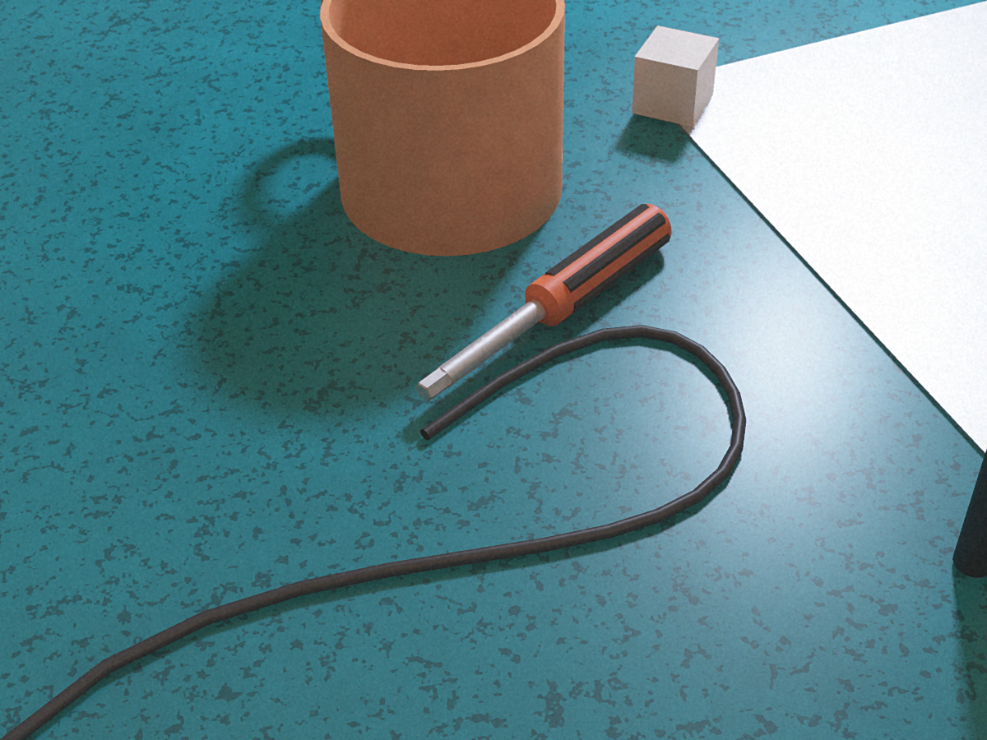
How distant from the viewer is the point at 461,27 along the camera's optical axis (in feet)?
1.861

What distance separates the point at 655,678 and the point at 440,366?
13.4 cm

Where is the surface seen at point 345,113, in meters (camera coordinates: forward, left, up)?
(0.517, 0.054, 0.094)

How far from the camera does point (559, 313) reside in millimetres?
496

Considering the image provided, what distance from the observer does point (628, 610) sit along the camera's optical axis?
0.414m

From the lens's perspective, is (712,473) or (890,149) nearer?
(712,473)

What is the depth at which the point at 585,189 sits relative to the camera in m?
0.568

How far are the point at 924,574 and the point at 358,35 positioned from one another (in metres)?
0.293

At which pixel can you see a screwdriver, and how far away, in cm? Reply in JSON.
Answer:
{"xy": [563, 289], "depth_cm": 49.7}

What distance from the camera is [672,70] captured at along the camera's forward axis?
1.911 feet

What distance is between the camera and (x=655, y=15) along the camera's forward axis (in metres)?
0.669

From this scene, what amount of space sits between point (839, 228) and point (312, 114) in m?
0.229

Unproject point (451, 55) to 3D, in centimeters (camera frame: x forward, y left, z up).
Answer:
(57.6, 1.7, 12.8)

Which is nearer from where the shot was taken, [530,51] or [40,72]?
[530,51]

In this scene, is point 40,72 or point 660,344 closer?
point 660,344

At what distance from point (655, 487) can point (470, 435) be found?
0.064 metres

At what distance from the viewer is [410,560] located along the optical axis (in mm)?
424

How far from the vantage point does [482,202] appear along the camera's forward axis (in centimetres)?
52.3
